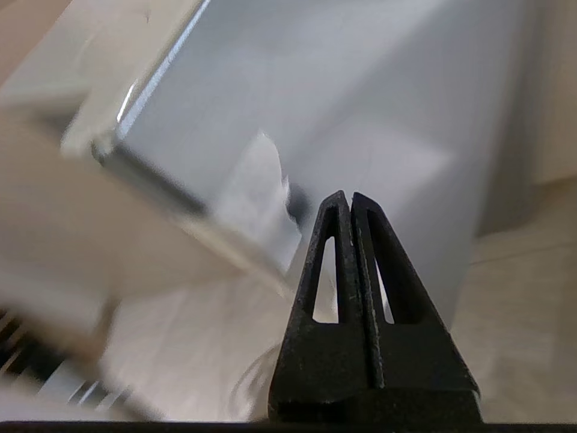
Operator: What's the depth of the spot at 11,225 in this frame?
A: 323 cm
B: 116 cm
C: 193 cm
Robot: B
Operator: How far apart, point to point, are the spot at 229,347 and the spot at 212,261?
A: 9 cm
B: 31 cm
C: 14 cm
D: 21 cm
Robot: B
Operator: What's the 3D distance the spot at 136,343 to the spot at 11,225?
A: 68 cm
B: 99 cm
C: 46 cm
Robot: A
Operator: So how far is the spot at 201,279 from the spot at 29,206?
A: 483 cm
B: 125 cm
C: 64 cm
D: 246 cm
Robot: C
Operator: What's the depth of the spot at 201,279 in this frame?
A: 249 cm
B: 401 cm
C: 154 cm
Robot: C
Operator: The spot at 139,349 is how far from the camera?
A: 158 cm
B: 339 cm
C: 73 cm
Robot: A
